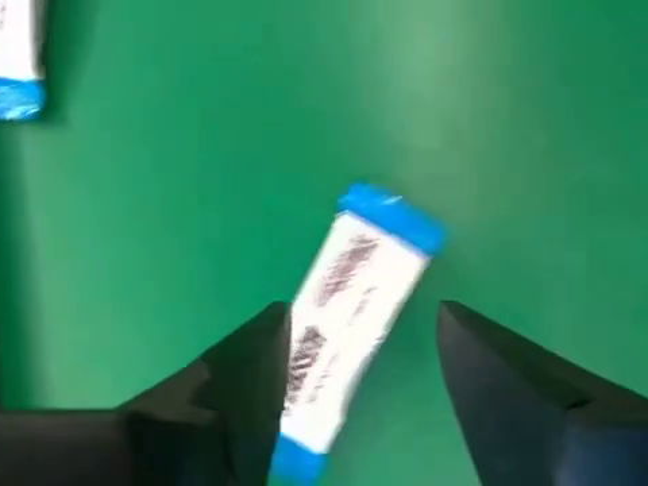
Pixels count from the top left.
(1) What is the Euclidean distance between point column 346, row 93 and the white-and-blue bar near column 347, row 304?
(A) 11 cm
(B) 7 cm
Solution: (B)
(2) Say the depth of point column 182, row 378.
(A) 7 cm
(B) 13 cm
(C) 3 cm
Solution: (A)
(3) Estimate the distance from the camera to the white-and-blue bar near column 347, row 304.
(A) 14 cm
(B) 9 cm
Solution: (A)
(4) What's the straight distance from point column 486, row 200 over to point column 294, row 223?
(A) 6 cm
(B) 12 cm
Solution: (A)
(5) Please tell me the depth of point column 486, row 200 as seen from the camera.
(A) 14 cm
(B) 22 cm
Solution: (A)
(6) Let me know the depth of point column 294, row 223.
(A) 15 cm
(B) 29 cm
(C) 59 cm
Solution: (A)
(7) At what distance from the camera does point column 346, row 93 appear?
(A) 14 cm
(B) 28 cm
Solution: (A)
